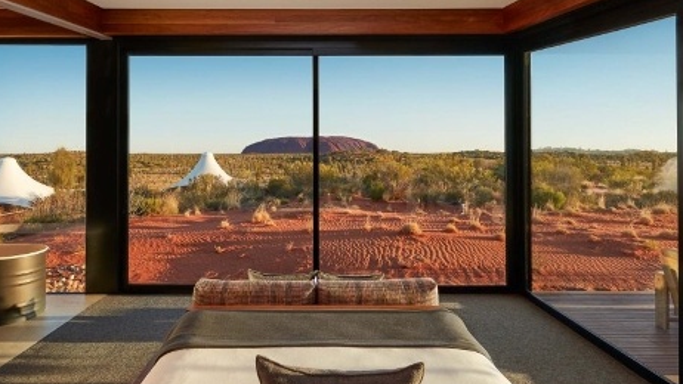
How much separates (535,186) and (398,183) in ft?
4.25

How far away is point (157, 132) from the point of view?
5.38 metres

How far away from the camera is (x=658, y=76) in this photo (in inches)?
141

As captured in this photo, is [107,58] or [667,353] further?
[107,58]

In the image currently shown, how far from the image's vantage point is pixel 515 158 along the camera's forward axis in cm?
540

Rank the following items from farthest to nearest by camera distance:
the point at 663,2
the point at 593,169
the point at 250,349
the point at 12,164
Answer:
1. the point at 12,164
2. the point at 593,169
3. the point at 663,2
4. the point at 250,349

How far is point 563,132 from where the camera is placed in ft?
15.3

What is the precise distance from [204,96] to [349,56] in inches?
59.5

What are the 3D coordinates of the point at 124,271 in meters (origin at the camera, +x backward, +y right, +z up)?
(-5.30, -2.12, -0.77)

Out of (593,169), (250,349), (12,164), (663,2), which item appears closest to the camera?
(250,349)

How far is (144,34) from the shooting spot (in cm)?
502

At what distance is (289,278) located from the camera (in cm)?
332

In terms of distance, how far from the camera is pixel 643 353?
3716 mm

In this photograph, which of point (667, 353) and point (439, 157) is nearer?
point (667, 353)

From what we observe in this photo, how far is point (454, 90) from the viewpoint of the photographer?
18.2ft

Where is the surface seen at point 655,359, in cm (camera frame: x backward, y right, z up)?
(-361, 197, -105)

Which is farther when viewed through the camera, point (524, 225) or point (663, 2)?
point (524, 225)

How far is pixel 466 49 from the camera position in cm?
533

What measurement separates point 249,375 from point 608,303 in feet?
10.3

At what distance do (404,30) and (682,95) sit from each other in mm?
2467

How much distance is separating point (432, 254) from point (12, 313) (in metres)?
3.87

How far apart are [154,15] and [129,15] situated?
0.78 feet

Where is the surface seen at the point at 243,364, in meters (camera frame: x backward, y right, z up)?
(-2.30, -0.41, -0.71)
